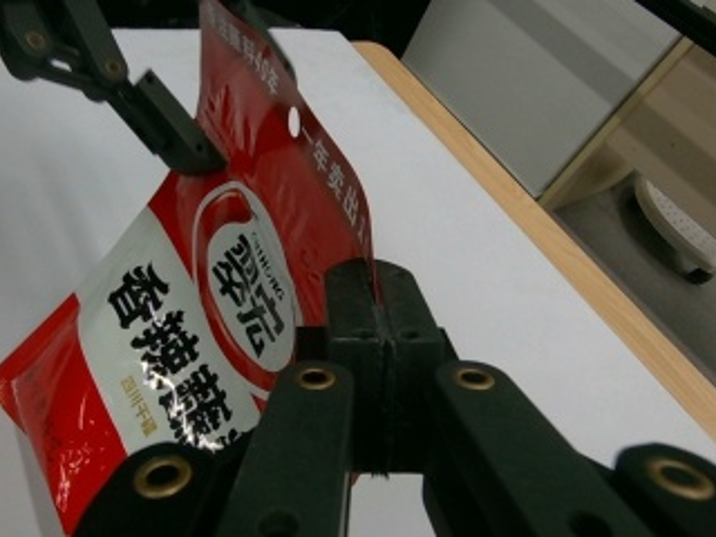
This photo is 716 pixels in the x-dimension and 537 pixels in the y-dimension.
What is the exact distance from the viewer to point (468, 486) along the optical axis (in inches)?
2.32

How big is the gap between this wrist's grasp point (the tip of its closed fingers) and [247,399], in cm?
8.8

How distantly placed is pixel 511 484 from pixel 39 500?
0.237 meters

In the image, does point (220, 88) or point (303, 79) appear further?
point (303, 79)

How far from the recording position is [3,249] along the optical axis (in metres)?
0.270

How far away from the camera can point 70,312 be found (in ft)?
0.712

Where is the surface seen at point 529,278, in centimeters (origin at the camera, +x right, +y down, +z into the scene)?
(14.6, 0.9, 43.0)

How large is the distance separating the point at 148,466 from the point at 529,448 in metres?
0.044

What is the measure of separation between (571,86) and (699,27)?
0.477m

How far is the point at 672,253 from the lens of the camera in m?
1.772

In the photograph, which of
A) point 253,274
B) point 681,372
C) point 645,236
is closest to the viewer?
point 253,274

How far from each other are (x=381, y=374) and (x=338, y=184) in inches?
2.12

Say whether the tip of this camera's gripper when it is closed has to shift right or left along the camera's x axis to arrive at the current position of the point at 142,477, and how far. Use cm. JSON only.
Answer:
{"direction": "left", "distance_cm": 2.4}

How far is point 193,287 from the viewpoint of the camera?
19.4 centimetres

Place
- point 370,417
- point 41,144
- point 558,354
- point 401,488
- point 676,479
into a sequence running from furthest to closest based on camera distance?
point 558,354 > point 41,144 > point 401,488 > point 370,417 > point 676,479

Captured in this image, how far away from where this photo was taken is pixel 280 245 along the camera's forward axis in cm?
15.8

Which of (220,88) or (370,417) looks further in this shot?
(220,88)

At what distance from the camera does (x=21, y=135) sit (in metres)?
0.326

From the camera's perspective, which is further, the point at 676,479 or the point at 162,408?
the point at 162,408

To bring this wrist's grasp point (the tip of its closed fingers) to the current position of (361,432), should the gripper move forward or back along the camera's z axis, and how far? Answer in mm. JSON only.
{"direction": "back", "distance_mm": 33}

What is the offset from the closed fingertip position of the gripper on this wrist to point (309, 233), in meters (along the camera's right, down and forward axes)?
(-0.014, -0.016, 0.026)

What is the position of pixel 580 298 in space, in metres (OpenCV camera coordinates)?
(0.193, 0.026, 0.439)

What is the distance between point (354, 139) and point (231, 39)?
31.3cm

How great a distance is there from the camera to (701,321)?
1579 mm

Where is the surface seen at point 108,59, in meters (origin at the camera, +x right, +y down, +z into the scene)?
(-0.081, -0.068, 0.151)

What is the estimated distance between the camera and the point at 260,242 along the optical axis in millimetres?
166

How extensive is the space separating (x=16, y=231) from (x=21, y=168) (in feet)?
0.184
